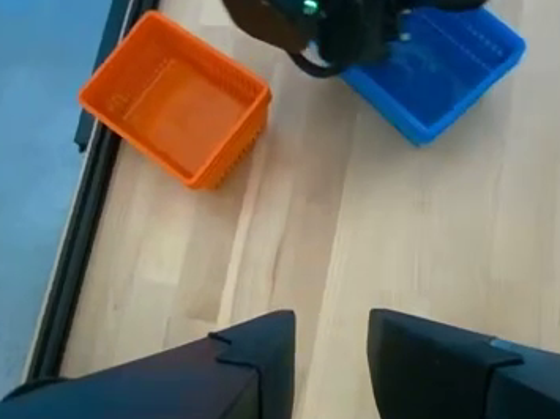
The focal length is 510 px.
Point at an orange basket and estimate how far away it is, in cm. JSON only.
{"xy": [171, 93], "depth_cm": 53.0}
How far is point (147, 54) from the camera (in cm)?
50.9
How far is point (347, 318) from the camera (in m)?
0.464
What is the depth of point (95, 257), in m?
0.518
